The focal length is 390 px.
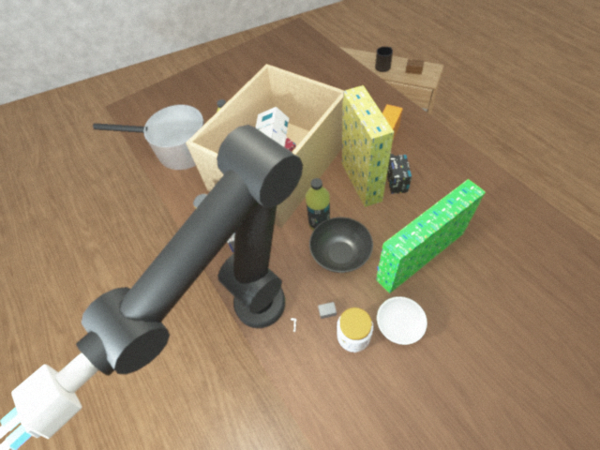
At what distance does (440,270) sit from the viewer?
1.07 metres

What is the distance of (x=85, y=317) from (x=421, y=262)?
2.570ft

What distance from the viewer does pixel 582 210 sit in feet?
6.83

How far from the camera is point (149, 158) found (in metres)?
1.39

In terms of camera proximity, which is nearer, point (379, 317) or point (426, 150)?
point (379, 317)

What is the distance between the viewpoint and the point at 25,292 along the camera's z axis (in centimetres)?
208.6

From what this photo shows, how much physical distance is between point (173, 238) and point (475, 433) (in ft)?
2.53

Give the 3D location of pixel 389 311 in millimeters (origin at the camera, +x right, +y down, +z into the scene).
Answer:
(234, 226, 1013)

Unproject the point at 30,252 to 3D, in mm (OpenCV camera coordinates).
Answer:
(-1545, 159, 2224)

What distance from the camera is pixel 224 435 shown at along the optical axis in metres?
1.64

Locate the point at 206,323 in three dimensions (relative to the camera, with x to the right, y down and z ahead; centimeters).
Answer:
(-46.0, 48.7, 191.2)

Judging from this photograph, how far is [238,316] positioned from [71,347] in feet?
4.45

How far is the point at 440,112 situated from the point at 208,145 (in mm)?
1895

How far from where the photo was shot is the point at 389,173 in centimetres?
121.8

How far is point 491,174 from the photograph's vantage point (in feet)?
4.04

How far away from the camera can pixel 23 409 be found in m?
0.60

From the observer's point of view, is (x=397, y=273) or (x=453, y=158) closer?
(x=397, y=273)

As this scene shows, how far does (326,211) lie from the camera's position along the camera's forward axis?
1094 mm

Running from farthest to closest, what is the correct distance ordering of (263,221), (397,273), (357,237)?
1. (357,237)
2. (397,273)
3. (263,221)

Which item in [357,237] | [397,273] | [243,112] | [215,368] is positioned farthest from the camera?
[215,368]

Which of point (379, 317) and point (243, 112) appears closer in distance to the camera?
point (379, 317)

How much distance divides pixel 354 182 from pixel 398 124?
0.30 meters

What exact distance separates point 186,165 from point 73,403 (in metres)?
0.86
